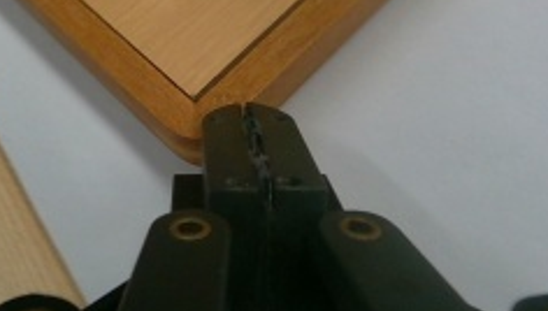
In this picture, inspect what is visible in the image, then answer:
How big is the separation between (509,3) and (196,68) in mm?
95

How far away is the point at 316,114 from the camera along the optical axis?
134mm

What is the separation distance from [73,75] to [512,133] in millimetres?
124

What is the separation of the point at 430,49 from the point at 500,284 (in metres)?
0.064

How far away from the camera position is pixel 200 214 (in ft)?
0.237

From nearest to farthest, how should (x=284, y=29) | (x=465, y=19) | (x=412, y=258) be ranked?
(x=412, y=258)
(x=284, y=29)
(x=465, y=19)

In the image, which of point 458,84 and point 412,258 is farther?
point 458,84

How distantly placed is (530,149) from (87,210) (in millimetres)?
118

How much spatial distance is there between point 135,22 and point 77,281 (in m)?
0.069

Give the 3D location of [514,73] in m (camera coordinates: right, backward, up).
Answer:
(0.065, -0.147, 0.023)

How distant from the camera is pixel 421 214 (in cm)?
13.4

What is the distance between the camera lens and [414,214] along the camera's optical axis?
0.134 m

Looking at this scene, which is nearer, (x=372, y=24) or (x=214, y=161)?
(x=214, y=161)

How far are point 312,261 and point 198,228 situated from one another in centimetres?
1.7

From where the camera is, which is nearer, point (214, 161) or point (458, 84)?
point (214, 161)

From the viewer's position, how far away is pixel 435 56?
14.8cm

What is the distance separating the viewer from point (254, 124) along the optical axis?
3.80 inches

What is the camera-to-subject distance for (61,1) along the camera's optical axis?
0.138m

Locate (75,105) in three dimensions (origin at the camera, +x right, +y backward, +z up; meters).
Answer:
(-0.059, -0.144, 0.015)

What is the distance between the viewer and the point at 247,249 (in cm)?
7.7

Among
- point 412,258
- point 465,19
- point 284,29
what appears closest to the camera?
point 412,258

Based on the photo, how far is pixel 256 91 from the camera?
11.8 cm

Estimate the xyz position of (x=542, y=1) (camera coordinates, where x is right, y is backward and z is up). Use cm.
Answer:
(7.6, -15.4, 4.5)
